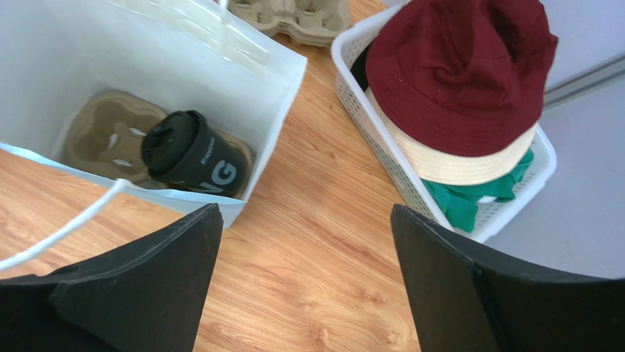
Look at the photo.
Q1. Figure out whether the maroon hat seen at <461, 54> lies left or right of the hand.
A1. right

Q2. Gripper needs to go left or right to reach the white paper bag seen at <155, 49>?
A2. left

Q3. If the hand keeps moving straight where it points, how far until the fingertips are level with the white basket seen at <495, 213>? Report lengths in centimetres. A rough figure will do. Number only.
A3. 17

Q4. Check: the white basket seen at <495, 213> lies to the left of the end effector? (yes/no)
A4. no

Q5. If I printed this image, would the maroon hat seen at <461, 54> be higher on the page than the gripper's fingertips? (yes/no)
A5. yes

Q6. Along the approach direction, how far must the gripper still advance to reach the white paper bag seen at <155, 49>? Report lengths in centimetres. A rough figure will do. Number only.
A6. 19

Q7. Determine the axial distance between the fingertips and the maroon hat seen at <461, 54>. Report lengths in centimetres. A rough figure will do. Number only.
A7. 26

